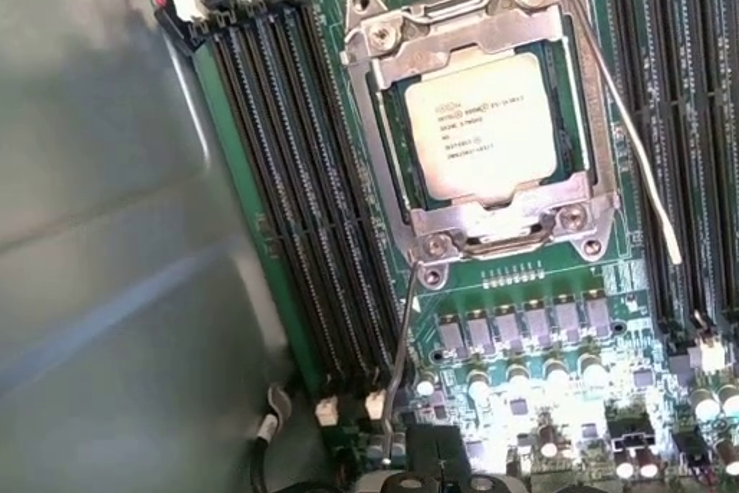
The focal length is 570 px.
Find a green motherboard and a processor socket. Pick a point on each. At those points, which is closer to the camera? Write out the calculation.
Green motherboard: at (571, 351), depth ≈ 20.8 cm
Processor socket: at (479, 95), depth ≈ 17.6 cm
Depths: 17.6 < 20.8
Closer: processor socket
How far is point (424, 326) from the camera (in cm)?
21.6
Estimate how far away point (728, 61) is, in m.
0.16
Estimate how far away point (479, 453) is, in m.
0.23
